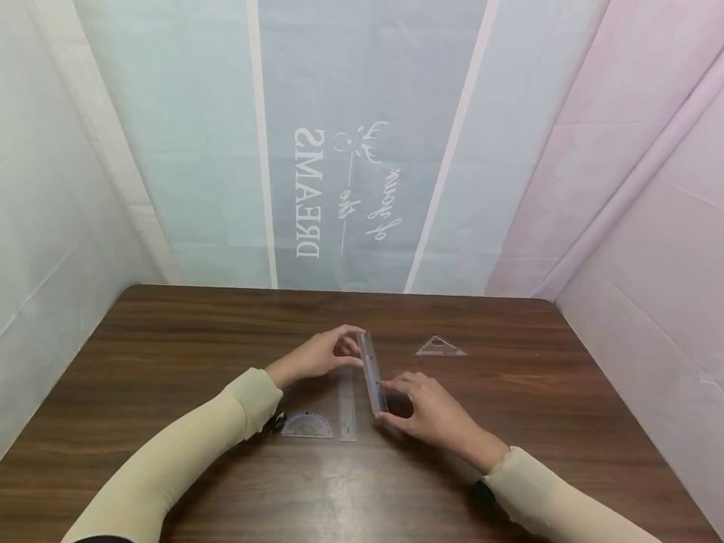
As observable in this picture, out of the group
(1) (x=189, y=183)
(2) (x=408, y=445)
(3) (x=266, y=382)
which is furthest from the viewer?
(1) (x=189, y=183)

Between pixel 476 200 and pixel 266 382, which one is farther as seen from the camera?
pixel 476 200

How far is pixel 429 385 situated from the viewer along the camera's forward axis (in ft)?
1.726

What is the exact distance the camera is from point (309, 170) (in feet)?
1.960

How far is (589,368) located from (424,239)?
1.339ft

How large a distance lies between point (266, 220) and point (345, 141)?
0.722 ft

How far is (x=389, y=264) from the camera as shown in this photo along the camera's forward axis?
0.764 m

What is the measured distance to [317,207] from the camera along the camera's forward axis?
0.653 meters

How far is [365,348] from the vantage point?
0.626 m

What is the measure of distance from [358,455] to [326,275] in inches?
15.46

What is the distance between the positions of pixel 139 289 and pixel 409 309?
63.4 cm

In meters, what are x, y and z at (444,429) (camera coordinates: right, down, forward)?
(0.107, 0.232, 0.477)

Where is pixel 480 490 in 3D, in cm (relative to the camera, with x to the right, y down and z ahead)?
(16.5, 34.4, 51.6)

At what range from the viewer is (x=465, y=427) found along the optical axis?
1.583 ft

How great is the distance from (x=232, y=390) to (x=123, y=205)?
43.4 centimetres

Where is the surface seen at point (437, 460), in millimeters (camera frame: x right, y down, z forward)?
(110, 314, 537)

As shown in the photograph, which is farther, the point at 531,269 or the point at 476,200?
the point at 531,269

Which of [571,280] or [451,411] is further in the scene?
[571,280]

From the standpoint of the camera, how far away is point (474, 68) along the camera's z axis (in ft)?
1.715

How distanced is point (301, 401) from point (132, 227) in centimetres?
48.9

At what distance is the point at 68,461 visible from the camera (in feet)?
1.531

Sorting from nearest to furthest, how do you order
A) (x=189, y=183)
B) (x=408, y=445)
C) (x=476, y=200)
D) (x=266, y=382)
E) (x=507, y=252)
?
(x=266, y=382) → (x=408, y=445) → (x=189, y=183) → (x=476, y=200) → (x=507, y=252)

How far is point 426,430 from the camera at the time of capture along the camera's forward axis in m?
0.486
